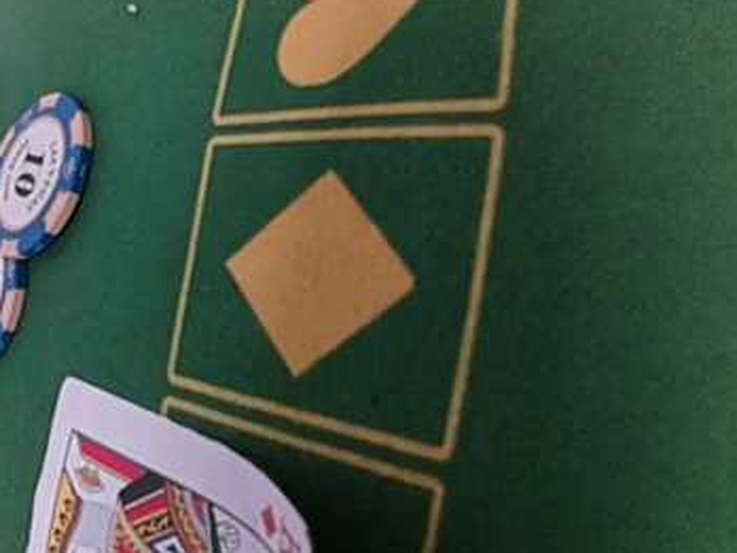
Need to know if pixel column 337, row 32 is further from the camera than pixel column 723, row 7.
Options: No | Yes
-> Yes
need distance pixel column 96, row 47 to pixel column 602, row 522
Options: 29.0 cm | 120.5 cm | 59.1 cm | 14.2 cm
-> 14.2 cm
Find the distance between pixel column 602, row 522 and the camera.
Options: 12.7 cm | 7.5 cm
-> 7.5 cm
Determine the additional camera distance of pixel column 236, row 340 over pixel column 608, row 354.
Options: 3.3 cm | 0.9 cm | 1.7 cm | 6.2 cm
-> 3.3 cm
How far off is pixel column 81, row 164 from whoever took this picture?
Options: 3.1 cm | 30.3 cm | 6.7 cm | 14.2 cm
-> 14.2 cm
depth from camera for pixel column 96, row 47
Options: 15.2 cm | 9.6 cm | 24.1 cm | 6.1 cm
-> 15.2 cm
